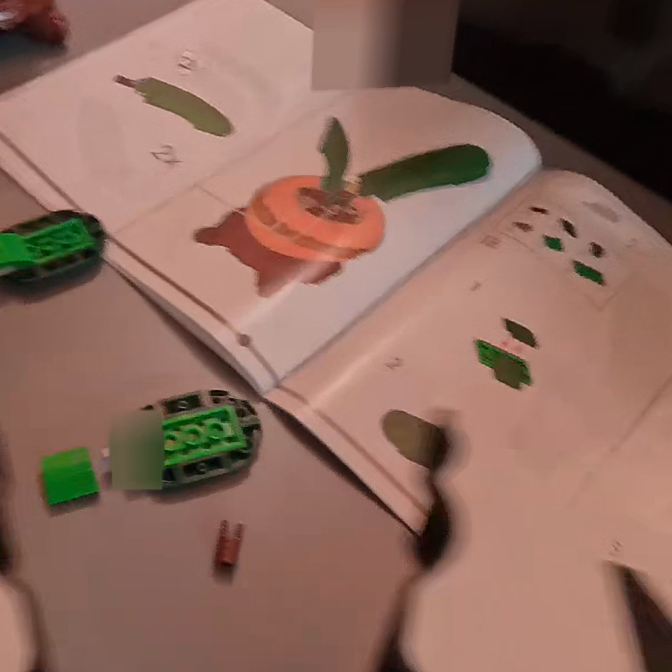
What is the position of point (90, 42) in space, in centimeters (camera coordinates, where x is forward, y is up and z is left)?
(33.3, 14.3, 12.7)

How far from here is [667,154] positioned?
0.317 metres

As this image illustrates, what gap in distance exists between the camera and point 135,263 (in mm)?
248

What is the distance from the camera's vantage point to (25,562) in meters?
0.169

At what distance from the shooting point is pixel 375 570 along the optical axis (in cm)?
19.2

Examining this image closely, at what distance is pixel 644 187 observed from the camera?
33.0 cm

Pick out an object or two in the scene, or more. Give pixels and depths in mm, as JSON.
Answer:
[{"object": "booklet", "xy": [365, 279], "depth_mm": 257}]

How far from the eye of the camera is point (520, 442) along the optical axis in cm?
23.1

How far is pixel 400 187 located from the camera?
0.286 meters

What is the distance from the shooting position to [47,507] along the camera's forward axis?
7.16 inches
